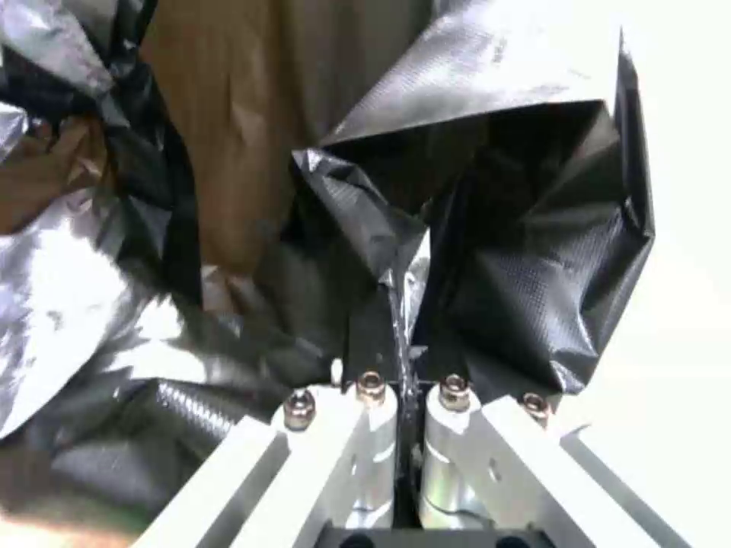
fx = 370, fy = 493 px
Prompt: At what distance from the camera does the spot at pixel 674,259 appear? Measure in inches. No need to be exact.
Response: 10 in

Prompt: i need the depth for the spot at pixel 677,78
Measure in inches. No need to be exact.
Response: 9 in

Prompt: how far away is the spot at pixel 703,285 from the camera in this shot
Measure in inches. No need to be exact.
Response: 10 in

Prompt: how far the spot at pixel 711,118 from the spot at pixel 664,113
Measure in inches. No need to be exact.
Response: 1 in

